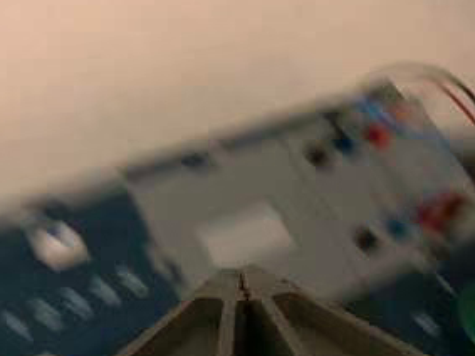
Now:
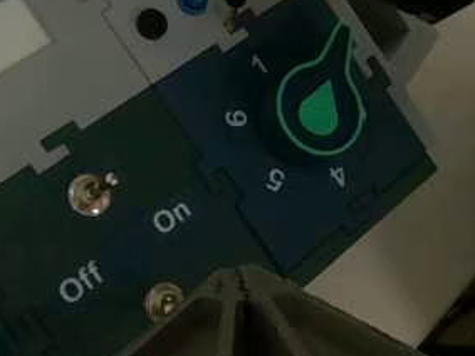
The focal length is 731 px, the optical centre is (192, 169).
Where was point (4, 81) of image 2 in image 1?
[258, 264]
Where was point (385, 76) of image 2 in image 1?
out of view
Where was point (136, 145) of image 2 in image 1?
hidden
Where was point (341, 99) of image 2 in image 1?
out of view
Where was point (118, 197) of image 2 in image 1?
out of view
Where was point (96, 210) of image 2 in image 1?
out of view
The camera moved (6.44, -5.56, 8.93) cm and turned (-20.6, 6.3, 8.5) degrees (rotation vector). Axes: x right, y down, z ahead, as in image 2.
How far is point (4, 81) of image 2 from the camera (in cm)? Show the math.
Match in image 1: (258, 264)
Lens distortion: small
Corrected for the turn = (258, 264) rotated by (20.6, -6.3, -8.5) degrees = (171, -7)
Shift in x = 171 - 4 = 167 px
Pixels from centre = 171 - 192 = -21 px
Depth = (focal length * move right - pixels from centre * move ahead) / shift = (731 * 6.44 - (-21) * 8.93) / 167 = (4707.64 - (-187.53)) / 167 = 4895.17 / 167 = 29.3 cm
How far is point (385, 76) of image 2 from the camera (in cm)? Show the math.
Match in image 1: out of view, so can't triangulate
Depth by eye ~ 34.9 cm
